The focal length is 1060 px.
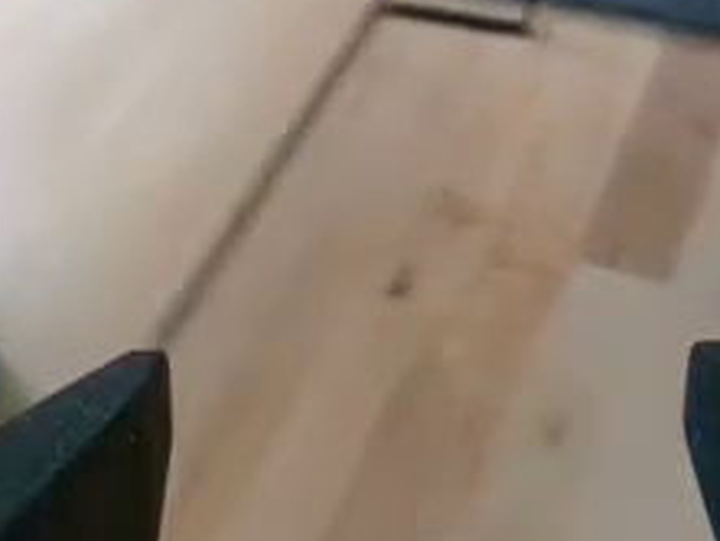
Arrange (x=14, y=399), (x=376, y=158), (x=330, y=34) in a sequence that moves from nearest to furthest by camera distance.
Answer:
(x=14, y=399) → (x=330, y=34) → (x=376, y=158)

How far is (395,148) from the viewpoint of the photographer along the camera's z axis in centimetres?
54.9

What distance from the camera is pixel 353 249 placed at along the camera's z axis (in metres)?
0.514

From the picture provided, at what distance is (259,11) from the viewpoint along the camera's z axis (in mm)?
400

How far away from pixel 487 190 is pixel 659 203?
8.2 centimetres

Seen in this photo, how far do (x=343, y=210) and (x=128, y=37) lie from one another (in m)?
0.162

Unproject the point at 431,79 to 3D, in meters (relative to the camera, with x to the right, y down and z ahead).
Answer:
(0.039, -0.105, 0.576)

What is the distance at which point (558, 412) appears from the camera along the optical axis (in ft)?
1.462

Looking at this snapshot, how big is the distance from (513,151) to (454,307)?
9.9 centimetres

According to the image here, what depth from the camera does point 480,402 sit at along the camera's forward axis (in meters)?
0.453

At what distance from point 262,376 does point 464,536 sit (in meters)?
0.116

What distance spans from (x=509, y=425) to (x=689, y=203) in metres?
0.144

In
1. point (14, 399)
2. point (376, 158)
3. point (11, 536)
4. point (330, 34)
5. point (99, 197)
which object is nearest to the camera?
point (11, 536)

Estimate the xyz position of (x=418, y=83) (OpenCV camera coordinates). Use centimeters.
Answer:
(3.1, -10.3, 57.6)

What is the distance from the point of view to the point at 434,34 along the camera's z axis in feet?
1.962

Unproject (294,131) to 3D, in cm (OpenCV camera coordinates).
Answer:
(-2.3, -4.8, 36.4)

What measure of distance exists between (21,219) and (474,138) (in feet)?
0.870

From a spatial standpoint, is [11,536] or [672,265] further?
[672,265]

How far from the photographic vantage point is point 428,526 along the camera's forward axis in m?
0.423

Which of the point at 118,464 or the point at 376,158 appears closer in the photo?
the point at 118,464

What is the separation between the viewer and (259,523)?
0.434 m

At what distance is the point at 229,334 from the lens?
1.618 feet

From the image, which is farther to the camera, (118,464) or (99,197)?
(99,197)
